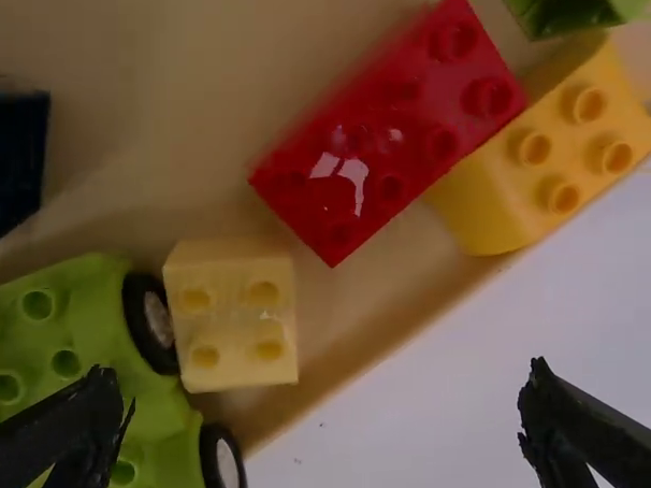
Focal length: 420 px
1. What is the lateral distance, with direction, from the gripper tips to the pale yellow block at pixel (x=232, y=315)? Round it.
1 inch to the left
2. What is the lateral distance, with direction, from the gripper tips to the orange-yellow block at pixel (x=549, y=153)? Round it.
2 inches to the right
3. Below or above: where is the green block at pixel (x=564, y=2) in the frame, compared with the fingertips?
Above
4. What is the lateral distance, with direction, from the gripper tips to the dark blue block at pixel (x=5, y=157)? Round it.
3 inches to the left
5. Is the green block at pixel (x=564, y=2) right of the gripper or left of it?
Right
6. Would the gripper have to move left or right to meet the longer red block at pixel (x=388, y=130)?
Right
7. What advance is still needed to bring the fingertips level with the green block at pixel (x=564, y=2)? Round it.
2 inches
